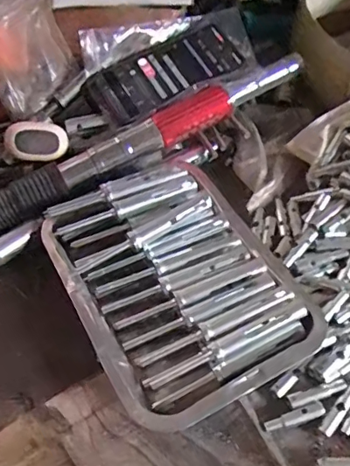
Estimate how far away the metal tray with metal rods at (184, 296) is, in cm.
45.9
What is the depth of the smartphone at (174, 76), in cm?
56.9
